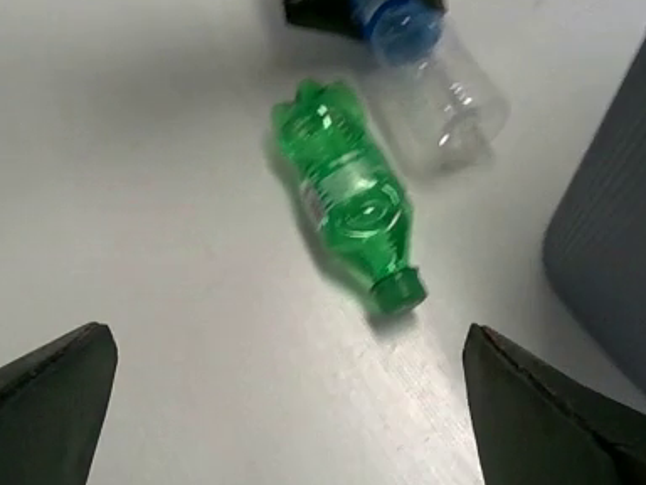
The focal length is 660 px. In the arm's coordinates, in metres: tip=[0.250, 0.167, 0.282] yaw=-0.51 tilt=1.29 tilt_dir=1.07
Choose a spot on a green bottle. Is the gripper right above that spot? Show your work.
Green bottle: at (355, 199)
Spot straight below the gripper: (309, 468)
Gap right in the image ~ 0.027 m
Gap up in the image ~ 0.148 m
Image right, in the arm's axes = (cos(yaw), sin(yaw)) = (cos(-0.51), sin(-0.51)) = (0.873, -0.488)
Image up, in the arm's axes = (-sin(yaw), cos(yaw)) = (0.488, 0.873)
Move = gap right * image right + gap up * image up = 0.027 * (0.873, -0.488) + 0.148 * (0.488, 0.873) = (0.096, 0.116) m
New position = tip + move = (0.250, 0.167) + (0.096, 0.116) = (0.346, 0.283) m
Length of the move = sqrt(0.096**2 + 0.116**2) = 0.151 m
Lined up (within 0.02 m)? 0.151 >= 0.02, so no
